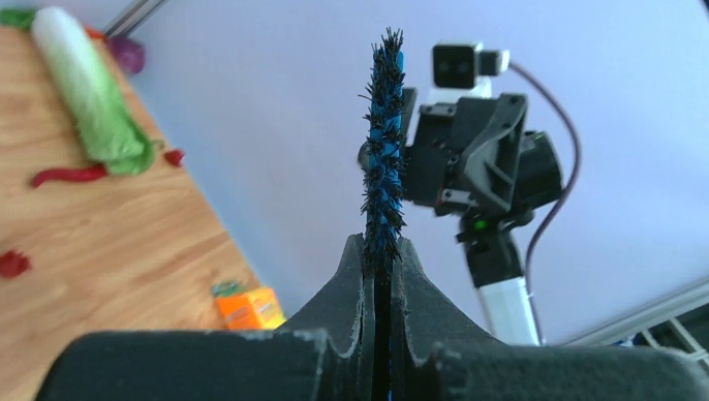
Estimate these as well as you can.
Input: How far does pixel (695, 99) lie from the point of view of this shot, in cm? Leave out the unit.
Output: 70
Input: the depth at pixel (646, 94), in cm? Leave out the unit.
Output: 72
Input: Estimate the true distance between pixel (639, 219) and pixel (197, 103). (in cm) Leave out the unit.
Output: 89
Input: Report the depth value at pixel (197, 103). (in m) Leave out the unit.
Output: 0.95
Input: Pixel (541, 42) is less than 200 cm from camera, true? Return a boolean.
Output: True
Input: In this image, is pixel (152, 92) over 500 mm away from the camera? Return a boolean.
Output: True
